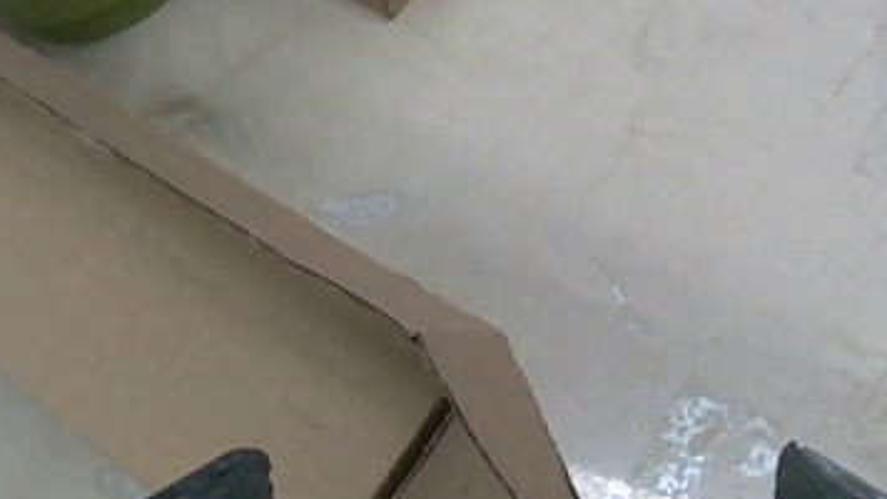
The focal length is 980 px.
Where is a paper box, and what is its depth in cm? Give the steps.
Pixel: (185, 323)
Edges: (39, 400), (190, 150)
Size in the image = sqrt((190 - 39)^2 + (400 - 150)^2) = 292 px
True size: about 6.6 cm
Depth = focal length * true size / size in the image = 980 * 6.6 / 292 = 22.2 cm
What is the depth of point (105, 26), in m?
0.444
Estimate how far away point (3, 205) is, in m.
0.229
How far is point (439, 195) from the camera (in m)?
0.423
